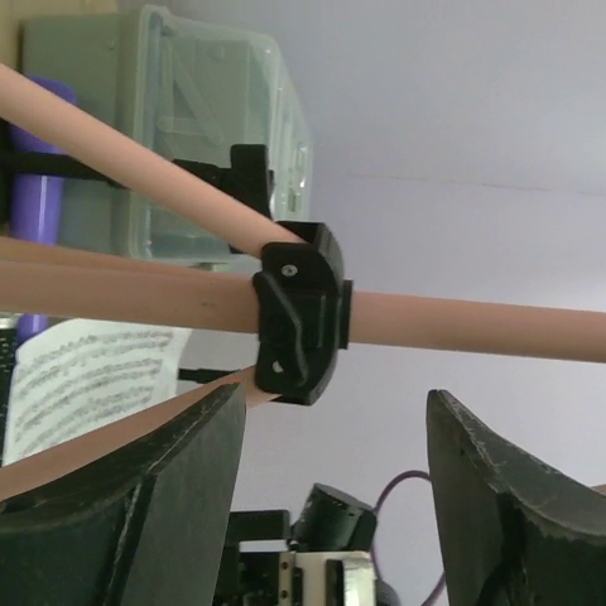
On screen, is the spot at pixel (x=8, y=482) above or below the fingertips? below
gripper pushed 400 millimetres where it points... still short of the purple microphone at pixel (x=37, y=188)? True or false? false
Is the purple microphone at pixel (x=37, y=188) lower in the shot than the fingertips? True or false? false
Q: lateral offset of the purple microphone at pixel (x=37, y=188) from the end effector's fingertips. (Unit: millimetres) left 242 millimetres
